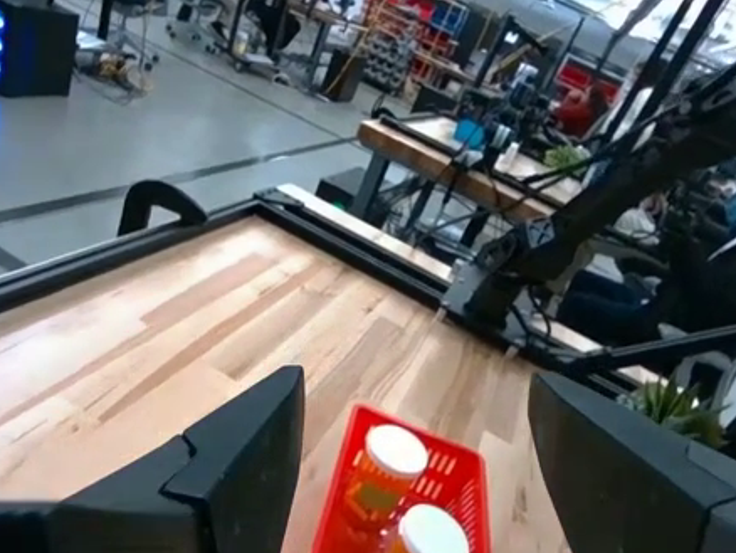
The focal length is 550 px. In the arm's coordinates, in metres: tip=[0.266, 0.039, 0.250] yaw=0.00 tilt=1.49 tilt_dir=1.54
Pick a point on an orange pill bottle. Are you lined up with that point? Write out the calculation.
Orange pill bottle: at (425, 548)
Spot straight below the gripper: below the image
Error right in the image ≈ 0.093 m
Error up in the image ≈ 0.137 m
Image right, in the arm's axes = (cos(yaw), sin(yaw)) = (cos(0.00), sin(0.00)) = (1.000, 0.000)
Image up, in the arm's axes = (-sin(yaw), cos(yaw)) = (0.000, 1.000)
Move = error right × image right + error up × image up = 0.093 × (1.000, 0.000) + 0.137 × (0.000, 1.000) = (0.093, 0.137) m
Target = tip + move = (0.266, 0.039) + (0.093, 0.137) = (0.359, 0.176) m
Distance to move = √(0.093² + 0.137²) = 0.166 m
Lined up (within 0.02 m)? 0.166 ≥ 0.02, so no
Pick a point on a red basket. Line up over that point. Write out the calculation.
Red basket: at (451, 484)
Spot straight below the gripper: below the image
Error right in the image ≈ 0.140 m
Error up in the image ≈ 0.243 m
Image right, in the arm's axes = (cos(yaw), sin(yaw)) = (cos(0.00), sin(0.00)) = (1.000, 0.000)
Image up, in the arm's axes = (-sin(yaw), cos(yaw)) = (0.000, 1.000)
Move = error right × image right + error up × image up = 0.140 × (1.000, 0.000) + 0.243 × (0.000, 1.000) = (0.140, 0.243) m
Target = tip + move = (0.266, 0.039) + (0.140, 0.243) = (0.406, 0.282) m
Distance to move = √(0.140² + 0.243²) = 0.280 m
Already lined up (within 0.02 m)? 0.280 ≥ 0.02, so no
